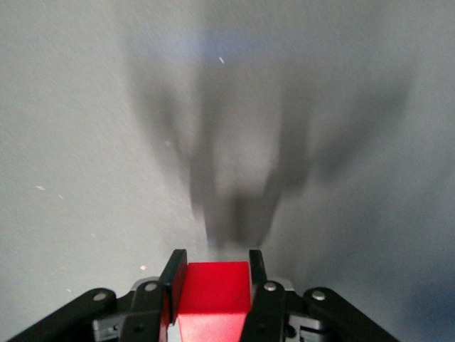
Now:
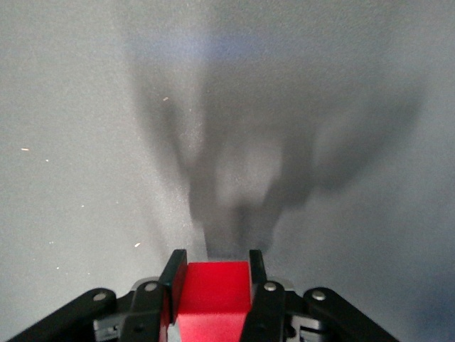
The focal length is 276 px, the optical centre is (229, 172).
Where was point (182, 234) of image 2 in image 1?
[183, 228]
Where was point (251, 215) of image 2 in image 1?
[250, 207]
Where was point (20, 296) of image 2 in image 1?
[24, 297]
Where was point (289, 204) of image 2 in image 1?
[287, 194]
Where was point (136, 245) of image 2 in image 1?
[139, 241]
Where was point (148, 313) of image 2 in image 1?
on the gripper
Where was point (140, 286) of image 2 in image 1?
on the gripper
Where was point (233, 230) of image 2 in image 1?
[233, 222]
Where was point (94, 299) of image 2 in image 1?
on the gripper
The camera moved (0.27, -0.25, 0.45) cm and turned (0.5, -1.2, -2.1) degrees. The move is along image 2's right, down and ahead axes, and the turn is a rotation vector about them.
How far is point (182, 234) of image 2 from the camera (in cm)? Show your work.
Same point in image 1: (183, 228)
Lens distortion: small
With the camera's turn undone = (183, 228) rotated by (-0.5, 1.2, 2.1) degrees = (187, 229)
Shift in x = 187 - 182 = 5 px, too small to triangulate
Estimated depth ≈ 17.9 cm
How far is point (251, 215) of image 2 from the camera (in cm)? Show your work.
Same point in image 1: (250, 207)
Lens distortion: small
With the camera's turn undone = (250, 207) rotated by (-0.5, 1.2, 2.1) degrees = (255, 210)
Shift in y = 210 - 215 = -5 px, too small to triangulate
Estimated depth ≈ 17.0 cm
